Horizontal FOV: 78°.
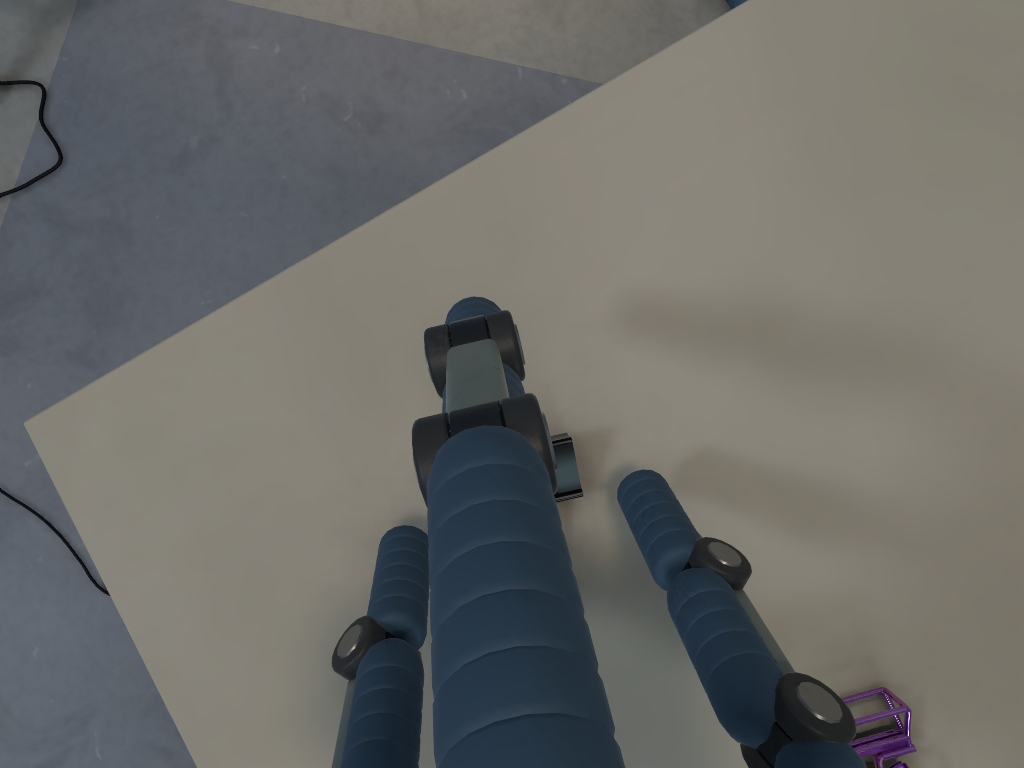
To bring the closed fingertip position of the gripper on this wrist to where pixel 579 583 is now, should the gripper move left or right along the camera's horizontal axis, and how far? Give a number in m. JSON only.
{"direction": "right", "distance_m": 0.023}

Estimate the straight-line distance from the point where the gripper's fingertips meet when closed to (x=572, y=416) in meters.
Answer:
0.05

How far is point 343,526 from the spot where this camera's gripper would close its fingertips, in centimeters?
7.7

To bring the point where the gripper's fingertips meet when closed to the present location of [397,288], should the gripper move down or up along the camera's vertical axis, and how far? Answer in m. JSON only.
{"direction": "up", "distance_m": 0.061}

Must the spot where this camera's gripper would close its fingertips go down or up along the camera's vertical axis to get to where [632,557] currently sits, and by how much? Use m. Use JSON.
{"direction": "down", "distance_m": 0.032}

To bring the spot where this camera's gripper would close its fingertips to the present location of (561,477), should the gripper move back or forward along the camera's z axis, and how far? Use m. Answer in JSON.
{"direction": "forward", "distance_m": 0.033}

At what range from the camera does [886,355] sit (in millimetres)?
219

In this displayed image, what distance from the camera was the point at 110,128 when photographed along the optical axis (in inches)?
40.79

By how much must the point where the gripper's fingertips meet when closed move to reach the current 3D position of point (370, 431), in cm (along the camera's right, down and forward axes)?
(-5.0, -1.0, 4.7)

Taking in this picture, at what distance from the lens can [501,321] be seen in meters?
0.12

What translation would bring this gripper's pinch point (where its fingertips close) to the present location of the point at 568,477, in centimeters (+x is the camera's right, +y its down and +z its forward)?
(1.8, 0.4, 3.3)

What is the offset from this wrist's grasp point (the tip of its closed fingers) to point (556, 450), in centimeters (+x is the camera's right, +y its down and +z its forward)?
(1.4, -0.6, 2.8)

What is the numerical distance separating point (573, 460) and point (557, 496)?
14 millimetres

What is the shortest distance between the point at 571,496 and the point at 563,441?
0.065ft

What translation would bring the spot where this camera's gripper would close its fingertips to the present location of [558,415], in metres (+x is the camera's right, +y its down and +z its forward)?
(0.016, -0.016, 0.046)

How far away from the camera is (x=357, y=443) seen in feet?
0.72

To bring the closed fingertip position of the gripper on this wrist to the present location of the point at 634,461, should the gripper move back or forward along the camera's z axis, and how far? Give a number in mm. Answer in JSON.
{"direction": "forward", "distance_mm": 44}

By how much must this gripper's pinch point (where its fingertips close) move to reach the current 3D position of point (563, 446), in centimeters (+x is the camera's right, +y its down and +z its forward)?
(1.6, -0.7, 2.8)

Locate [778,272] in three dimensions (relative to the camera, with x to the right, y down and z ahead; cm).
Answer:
(9.4, -3.9, 22.3)
